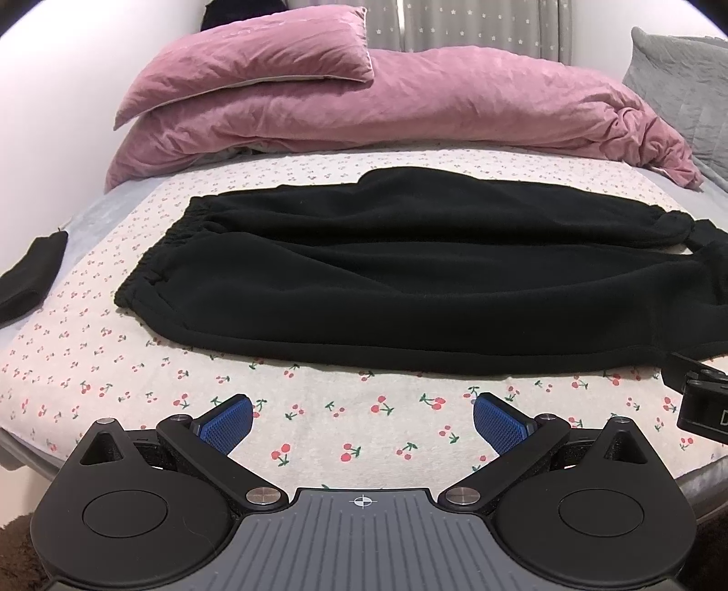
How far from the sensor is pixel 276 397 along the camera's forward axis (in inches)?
9.26

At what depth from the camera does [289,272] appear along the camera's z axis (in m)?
0.309

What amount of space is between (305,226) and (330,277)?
0.097 m

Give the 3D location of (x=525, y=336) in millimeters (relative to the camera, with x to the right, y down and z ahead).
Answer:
(118, 17, 231)

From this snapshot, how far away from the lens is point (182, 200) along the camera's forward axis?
51.6cm

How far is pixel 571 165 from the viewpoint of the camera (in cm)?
58.6

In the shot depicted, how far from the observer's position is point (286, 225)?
0.369m

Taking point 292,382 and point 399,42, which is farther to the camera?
point 399,42

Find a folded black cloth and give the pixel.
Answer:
(27, 273)

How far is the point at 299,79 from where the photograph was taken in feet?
1.885

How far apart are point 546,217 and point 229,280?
35.3 cm

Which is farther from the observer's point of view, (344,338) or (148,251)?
(148,251)

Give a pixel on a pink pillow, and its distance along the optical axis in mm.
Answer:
[255,59], 518 mm

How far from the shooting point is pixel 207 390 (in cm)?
24.1

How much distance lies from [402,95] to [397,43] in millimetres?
1733

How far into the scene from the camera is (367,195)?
420mm

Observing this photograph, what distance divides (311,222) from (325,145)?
0.361 m

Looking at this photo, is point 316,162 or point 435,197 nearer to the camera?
point 435,197

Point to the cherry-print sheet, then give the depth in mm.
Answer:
[319, 432], 213 mm

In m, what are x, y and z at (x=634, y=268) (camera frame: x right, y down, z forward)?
(0.304, -0.051, 0.293)
